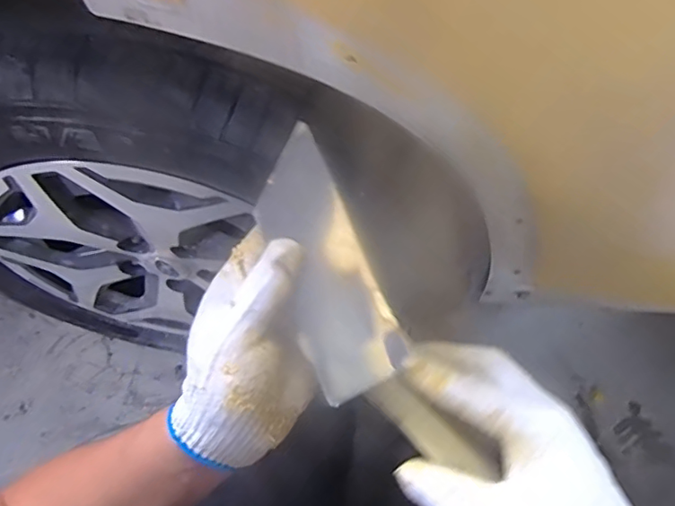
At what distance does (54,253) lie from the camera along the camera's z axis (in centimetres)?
74.5

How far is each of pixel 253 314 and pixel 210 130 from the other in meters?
0.22

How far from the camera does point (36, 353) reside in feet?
3.48

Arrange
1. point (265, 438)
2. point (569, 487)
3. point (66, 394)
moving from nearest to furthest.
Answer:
1. point (569, 487)
2. point (265, 438)
3. point (66, 394)

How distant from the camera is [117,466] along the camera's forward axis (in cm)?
36.9

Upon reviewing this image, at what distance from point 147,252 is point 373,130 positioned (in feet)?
1.22

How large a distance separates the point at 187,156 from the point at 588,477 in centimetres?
38.9

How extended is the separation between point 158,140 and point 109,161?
66 mm

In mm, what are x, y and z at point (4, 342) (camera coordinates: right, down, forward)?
(-648, 174, 1079)

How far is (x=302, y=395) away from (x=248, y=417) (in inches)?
1.57

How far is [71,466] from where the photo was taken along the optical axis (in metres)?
0.40

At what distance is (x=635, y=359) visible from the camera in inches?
37.92

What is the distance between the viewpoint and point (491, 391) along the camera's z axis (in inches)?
12.10

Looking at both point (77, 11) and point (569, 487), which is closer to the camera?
point (569, 487)

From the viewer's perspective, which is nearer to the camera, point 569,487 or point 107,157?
point 569,487

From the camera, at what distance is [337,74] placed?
361 mm

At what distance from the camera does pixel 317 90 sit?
0.49m

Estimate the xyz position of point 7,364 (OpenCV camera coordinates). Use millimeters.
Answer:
(-624, 211, 1049)

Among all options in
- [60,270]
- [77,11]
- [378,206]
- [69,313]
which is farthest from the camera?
[69,313]

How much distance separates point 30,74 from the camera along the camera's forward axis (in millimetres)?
458

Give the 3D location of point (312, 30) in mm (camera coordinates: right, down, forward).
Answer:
(-15, -135, 333)

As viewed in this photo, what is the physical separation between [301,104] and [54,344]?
0.83m
